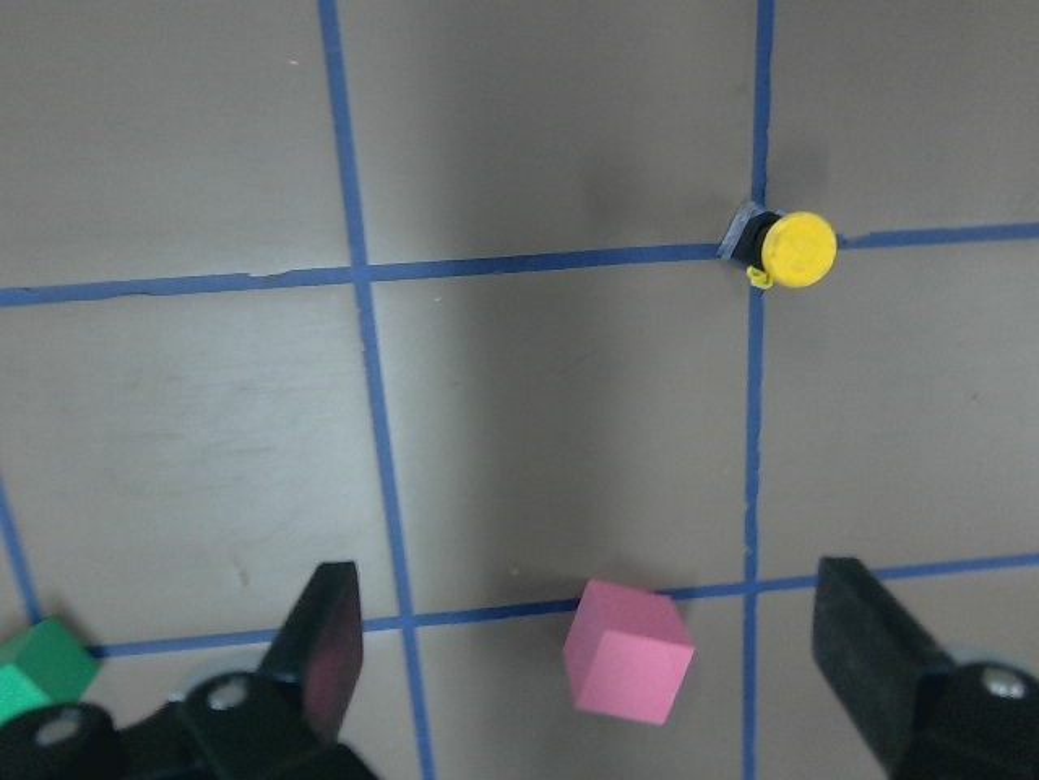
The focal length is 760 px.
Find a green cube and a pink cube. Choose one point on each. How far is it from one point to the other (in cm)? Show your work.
Green cube: pixel (44, 667), depth ≈ 46.7 cm
Pink cube: pixel (629, 650), depth ≈ 46.3 cm
Gap across the image ≈ 36.1 cm
Depth gap = 46.7 − 46.3 = 0.4 cm
Total distance = √(gap across the image² + depth gap²) = √(36.1² + 0.4²) = 36.1 cm
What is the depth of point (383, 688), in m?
0.527
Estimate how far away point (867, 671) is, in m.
0.121
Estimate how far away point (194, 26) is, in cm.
39.7
